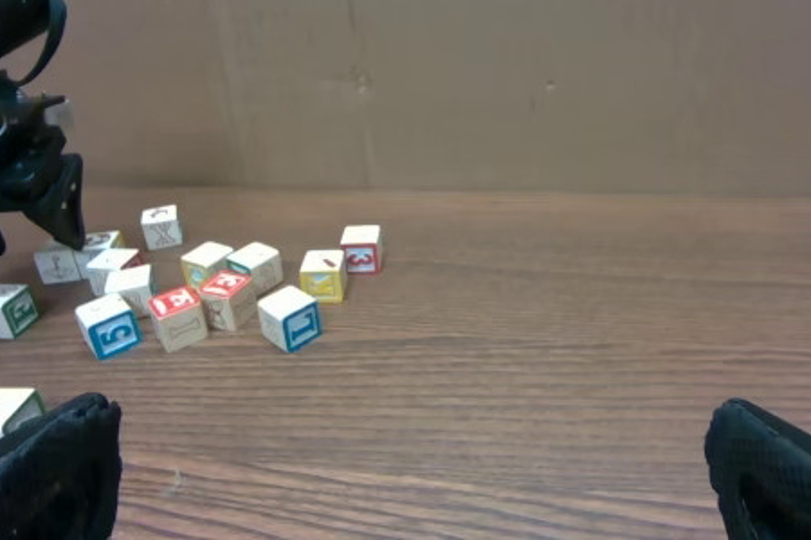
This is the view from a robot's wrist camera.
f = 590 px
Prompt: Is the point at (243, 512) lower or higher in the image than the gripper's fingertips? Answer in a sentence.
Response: The point at (243, 512) is lower in the image.

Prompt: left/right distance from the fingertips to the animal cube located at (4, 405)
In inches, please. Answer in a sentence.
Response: The lateral move that lines the hand up with the animal cube located at (4, 405) is 9.5 in left.

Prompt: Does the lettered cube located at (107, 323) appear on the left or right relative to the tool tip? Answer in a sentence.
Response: Compared with the jaws, the lettered cube located at (107, 323) is off to the left.

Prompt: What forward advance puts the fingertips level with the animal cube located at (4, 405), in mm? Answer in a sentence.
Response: The approach depth from the fingertips to the animal cube located at (4, 405) is about 178 mm.

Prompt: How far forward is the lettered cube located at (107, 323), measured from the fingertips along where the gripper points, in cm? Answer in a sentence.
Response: Only counting the approach direction, the lettered cube located at (107, 323) is forward of the fingertip plane by 26.1 cm.

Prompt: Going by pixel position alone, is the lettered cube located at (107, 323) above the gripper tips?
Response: Yes.

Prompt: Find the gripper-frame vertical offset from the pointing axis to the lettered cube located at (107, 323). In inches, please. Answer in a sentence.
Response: The up/down move of the end effector in its own frame that lines it up with the lettered cube located at (107, 323) is 6.5 in down.

